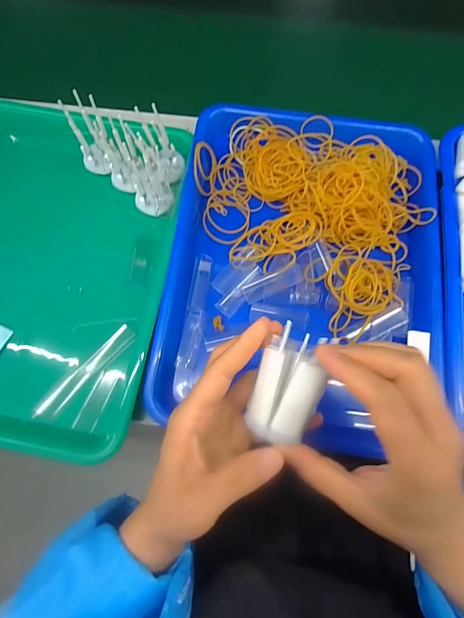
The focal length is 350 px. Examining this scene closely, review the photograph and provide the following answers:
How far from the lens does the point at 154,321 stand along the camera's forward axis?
0.317 meters

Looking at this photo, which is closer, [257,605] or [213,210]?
[257,605]

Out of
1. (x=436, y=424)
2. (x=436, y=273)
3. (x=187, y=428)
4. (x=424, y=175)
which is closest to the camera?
(x=436, y=424)

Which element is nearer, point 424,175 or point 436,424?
point 436,424

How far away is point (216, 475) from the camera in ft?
0.650

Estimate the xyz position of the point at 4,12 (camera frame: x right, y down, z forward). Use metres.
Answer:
(-0.678, -0.885, 1.051)

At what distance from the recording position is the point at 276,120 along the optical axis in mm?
379

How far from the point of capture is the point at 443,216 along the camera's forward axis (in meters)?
0.342

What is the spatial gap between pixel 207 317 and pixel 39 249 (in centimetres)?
25.9

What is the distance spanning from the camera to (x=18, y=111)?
1.297ft

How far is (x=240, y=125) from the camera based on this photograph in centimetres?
38.6

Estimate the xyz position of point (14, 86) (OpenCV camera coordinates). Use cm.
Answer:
(-67.2, -68.9, 109.1)

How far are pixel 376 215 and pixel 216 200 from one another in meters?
0.162

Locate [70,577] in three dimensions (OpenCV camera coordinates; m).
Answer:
(-0.105, 0.174, 0.229)

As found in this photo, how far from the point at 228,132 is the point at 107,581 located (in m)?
0.408

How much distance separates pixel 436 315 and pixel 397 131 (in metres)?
0.205

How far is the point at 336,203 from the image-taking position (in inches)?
13.50

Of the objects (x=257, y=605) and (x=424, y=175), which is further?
(x=424, y=175)

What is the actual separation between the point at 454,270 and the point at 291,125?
22.2cm

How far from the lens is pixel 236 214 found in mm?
371

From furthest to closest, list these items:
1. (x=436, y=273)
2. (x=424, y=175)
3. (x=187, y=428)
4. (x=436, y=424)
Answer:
(x=424, y=175) > (x=436, y=273) > (x=187, y=428) > (x=436, y=424)

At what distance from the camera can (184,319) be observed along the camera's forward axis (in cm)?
33.1

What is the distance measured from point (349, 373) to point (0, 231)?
408 mm
